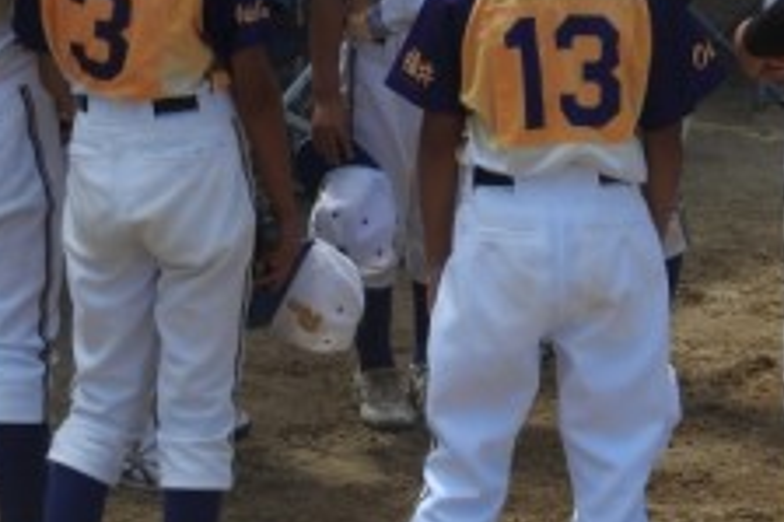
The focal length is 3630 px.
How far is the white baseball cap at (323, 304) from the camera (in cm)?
555.5
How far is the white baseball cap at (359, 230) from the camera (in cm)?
676.6
